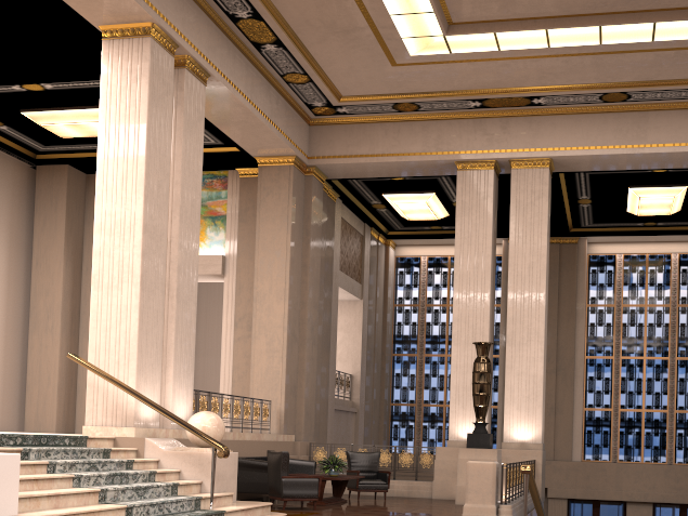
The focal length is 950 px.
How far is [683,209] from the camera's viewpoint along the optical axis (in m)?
21.7

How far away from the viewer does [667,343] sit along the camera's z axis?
23.7 m

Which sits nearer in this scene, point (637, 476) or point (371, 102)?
point (371, 102)

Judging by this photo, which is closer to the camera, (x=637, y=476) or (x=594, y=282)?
(x=637, y=476)

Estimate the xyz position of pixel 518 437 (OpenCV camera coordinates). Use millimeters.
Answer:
(3194, 3265, 17104)

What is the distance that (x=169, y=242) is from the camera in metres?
13.7

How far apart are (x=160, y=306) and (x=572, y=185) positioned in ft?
34.1

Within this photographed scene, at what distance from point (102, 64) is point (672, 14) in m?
8.10

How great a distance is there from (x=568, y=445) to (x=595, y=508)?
1.72 meters

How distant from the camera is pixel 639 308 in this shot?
24.1m

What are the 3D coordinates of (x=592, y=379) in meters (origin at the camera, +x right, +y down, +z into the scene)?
(6.36, 3.07, 24.05)

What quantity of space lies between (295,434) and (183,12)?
811cm

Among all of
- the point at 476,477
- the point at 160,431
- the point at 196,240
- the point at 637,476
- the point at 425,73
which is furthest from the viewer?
the point at 637,476

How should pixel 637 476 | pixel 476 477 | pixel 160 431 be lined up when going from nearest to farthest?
pixel 476 477 < pixel 160 431 < pixel 637 476

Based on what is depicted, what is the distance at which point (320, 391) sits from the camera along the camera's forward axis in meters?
19.7

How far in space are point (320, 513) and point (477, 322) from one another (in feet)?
20.0

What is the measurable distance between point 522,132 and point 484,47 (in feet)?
9.01

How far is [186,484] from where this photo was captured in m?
11.3

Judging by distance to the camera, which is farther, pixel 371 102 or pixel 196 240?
pixel 371 102

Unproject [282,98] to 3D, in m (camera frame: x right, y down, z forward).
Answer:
(-1.08, -2.78, 17.72)

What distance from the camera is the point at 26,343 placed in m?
19.7

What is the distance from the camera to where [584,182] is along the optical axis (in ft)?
65.4

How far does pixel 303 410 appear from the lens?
18311 mm
